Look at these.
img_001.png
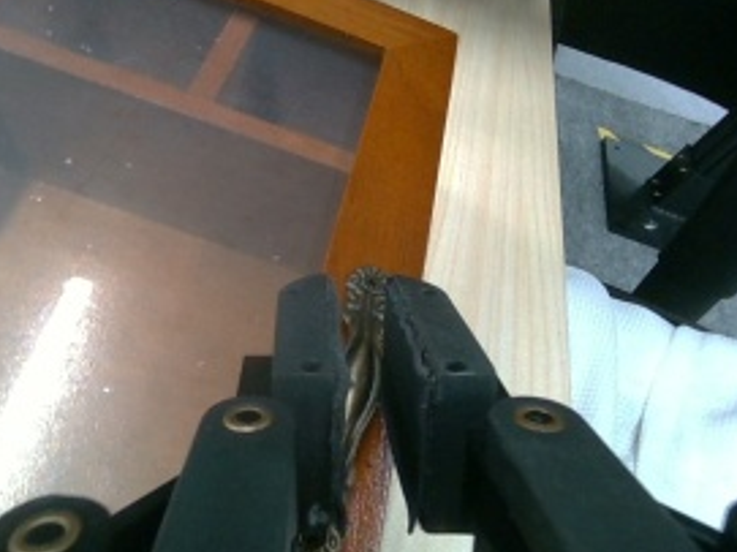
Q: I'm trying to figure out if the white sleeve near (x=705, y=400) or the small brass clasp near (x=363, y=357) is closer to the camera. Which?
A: small brass clasp
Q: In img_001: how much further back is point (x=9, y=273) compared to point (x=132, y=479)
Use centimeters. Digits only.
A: 2.4
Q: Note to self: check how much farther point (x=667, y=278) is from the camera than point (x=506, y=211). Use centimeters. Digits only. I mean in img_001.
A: 23.9
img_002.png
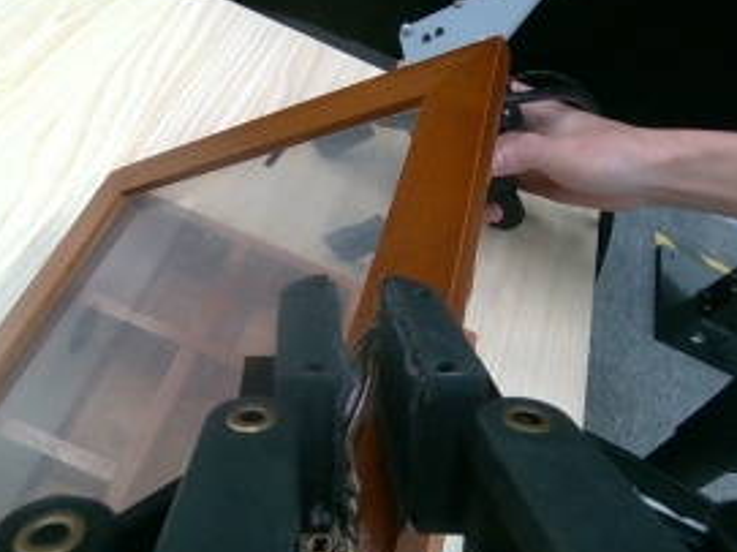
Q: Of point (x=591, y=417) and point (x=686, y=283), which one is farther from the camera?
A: point (x=686, y=283)
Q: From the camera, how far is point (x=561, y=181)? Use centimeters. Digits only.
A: 35.8
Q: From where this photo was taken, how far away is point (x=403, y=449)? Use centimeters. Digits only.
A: 8.3
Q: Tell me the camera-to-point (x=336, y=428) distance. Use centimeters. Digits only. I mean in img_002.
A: 7.9
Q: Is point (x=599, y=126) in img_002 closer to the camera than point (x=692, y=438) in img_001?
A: Nope
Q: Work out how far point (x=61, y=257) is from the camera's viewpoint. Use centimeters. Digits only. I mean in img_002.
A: 28.7
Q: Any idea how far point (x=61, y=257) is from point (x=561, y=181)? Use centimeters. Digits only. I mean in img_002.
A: 28.1
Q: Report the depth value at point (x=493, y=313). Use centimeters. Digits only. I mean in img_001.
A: 22.1
